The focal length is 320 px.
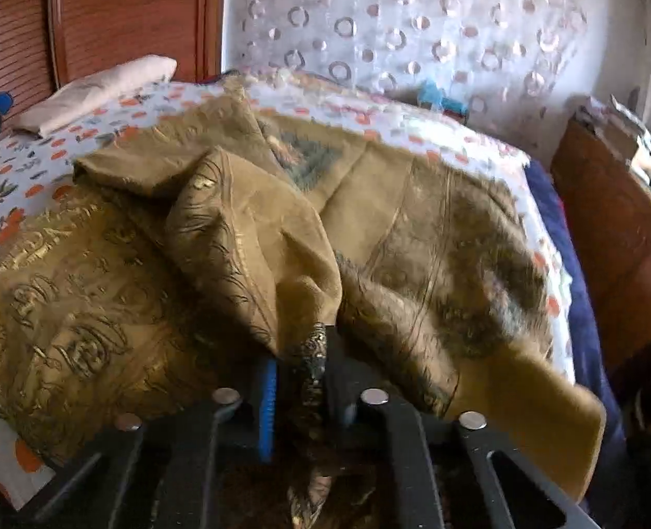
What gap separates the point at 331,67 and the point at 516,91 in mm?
1201

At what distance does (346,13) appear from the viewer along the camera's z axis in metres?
1.518

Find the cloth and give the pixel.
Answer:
(223, 233)

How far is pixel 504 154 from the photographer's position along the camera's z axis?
1.129m

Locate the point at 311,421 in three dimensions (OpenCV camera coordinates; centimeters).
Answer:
(-0.3, 4.7, 8.9)

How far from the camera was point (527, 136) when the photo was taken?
167.5cm

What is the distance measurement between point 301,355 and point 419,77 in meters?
2.073

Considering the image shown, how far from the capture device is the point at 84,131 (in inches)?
11.54

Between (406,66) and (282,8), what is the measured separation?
34.44 inches

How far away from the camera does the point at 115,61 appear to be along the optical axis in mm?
678

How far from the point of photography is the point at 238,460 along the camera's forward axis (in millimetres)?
63

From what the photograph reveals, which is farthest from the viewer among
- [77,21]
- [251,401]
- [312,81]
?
[312,81]

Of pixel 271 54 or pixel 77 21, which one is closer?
pixel 77 21

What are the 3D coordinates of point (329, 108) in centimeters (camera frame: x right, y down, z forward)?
(2.3, -57.5, 109.9)

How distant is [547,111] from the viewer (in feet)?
4.970

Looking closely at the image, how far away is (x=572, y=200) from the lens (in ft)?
4.565

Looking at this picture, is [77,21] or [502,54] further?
[502,54]

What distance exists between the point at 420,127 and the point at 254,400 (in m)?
1.240
